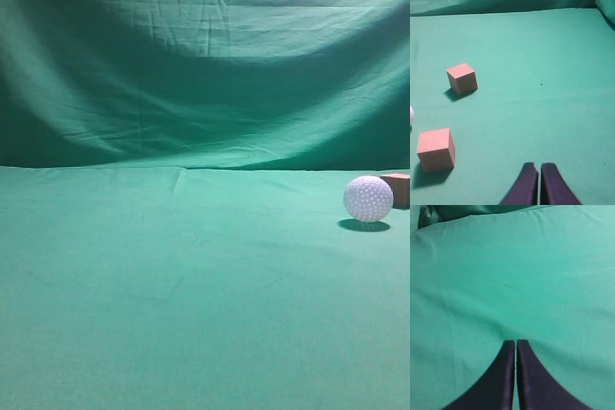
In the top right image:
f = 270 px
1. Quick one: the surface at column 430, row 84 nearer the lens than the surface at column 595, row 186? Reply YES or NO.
NO
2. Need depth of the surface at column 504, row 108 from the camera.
approx. 368mm
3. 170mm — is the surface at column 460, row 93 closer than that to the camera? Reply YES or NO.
NO
